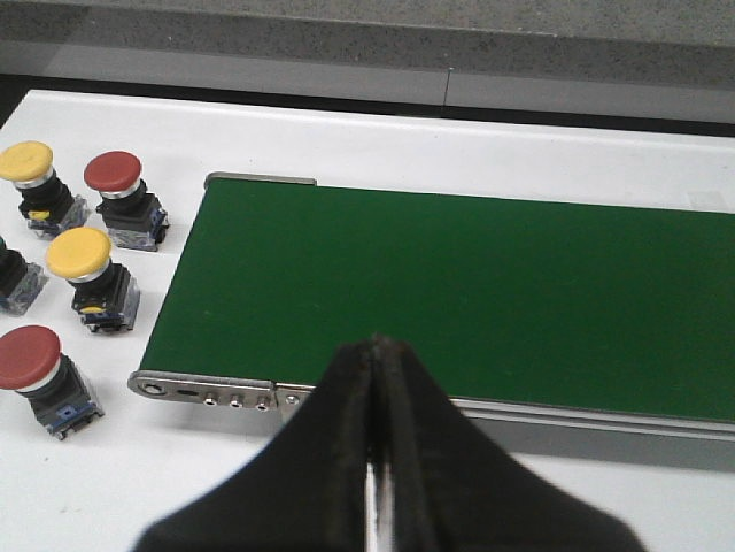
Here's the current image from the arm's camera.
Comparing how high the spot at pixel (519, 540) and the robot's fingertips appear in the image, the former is lower.
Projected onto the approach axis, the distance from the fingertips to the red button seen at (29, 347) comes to 17.8 cm.
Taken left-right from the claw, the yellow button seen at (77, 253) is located 17.5 cm to the left.
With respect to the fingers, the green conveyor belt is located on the right.
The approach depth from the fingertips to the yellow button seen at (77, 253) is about 23.2 cm.
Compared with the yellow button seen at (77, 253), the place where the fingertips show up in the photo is lower.
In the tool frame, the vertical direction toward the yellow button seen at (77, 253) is down.
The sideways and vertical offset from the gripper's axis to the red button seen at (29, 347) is 18.2 cm to the left and 8.6 cm down.
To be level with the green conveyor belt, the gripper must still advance 20.8 cm.
